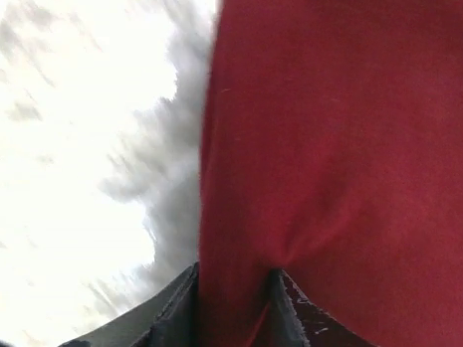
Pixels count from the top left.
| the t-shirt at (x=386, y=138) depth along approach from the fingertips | 0.035 meters. |
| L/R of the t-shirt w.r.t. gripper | Right. |
